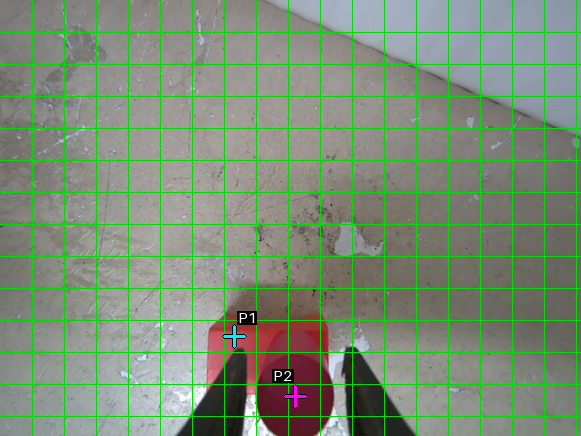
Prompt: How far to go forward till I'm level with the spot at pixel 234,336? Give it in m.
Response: 0.025 m

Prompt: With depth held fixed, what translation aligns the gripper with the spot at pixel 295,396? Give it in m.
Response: 0.001 m right / 0.009 m down

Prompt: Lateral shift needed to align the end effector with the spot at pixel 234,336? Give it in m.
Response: 0.028 m left

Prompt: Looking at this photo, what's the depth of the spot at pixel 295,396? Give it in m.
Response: 0.093 m

